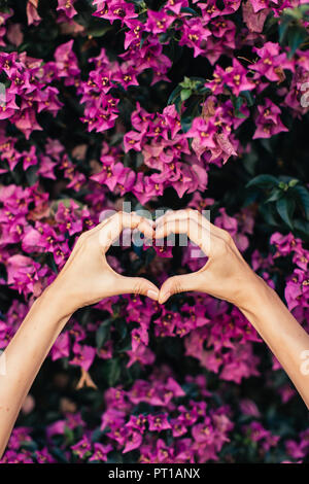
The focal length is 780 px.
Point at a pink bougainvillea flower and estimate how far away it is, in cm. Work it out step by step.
Pixel: (268, 121)
Endpoints: (267, 137), (270, 100)
Apparent size = √((270 − 267)² + (137 − 100)²) = 37 px
Real size ≈ 5.0 cm
Depth = focal length × real size ÷ apparent size = 780 × 5.0 ÷ 37 = 105.4 cm
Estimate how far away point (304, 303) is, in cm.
107.2
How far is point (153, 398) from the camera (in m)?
1.186
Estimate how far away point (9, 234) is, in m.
1.123
